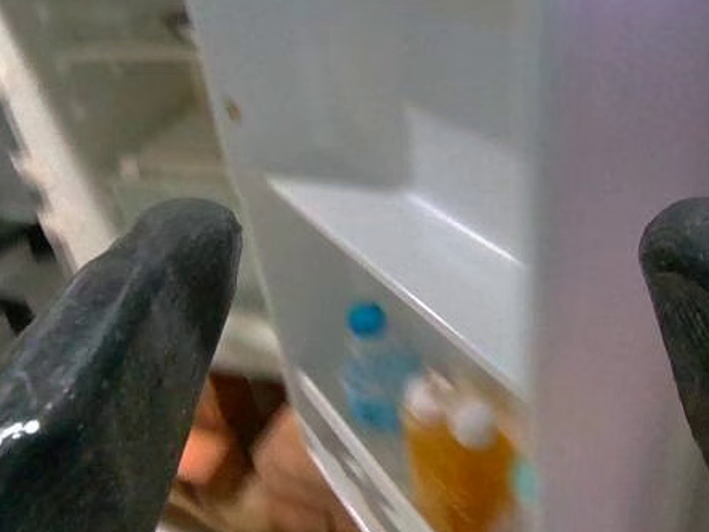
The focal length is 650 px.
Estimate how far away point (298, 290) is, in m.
0.586
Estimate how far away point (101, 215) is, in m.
0.909
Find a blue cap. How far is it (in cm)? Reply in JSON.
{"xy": [365, 321], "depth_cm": 52.6}
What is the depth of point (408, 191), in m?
0.469
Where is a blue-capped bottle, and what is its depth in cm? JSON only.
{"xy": [383, 361], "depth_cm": 54.1}
